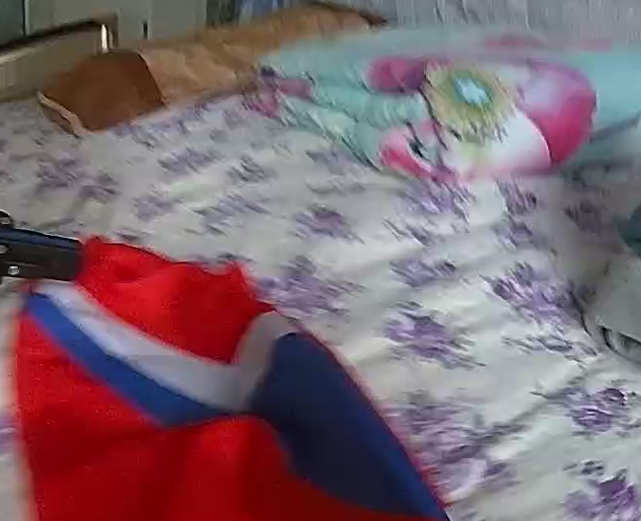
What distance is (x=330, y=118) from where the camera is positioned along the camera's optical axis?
0.679m

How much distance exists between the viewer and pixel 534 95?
54.1 centimetres

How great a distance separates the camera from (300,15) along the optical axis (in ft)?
3.401

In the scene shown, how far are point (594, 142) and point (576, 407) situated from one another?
384 millimetres

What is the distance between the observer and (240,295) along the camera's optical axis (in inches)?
13.74

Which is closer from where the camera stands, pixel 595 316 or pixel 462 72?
pixel 595 316

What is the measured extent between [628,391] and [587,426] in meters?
0.045

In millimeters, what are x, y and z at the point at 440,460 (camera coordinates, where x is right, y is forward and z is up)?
(54, 263, -91)

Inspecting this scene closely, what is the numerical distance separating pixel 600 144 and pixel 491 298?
0.307 m

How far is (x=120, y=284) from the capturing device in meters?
0.347

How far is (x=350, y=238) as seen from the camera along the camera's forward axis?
44.9cm

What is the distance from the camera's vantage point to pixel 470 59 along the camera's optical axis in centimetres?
57.9

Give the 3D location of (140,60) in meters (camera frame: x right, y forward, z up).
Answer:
(-0.277, 0.852, 0.307)

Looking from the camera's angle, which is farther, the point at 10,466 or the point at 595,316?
the point at 595,316

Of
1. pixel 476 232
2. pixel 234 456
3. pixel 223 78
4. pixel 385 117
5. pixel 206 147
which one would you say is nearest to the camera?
pixel 234 456

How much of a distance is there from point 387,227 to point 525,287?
118 mm

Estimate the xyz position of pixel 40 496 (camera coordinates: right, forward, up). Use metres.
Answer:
(-0.132, 0.240, -0.094)

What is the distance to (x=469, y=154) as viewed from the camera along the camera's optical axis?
51.7 cm

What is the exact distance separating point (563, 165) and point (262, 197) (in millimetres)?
295

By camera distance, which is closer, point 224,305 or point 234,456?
point 234,456

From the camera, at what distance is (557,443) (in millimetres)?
265

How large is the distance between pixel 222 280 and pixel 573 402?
21.2cm

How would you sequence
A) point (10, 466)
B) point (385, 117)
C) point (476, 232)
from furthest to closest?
point (385, 117)
point (476, 232)
point (10, 466)
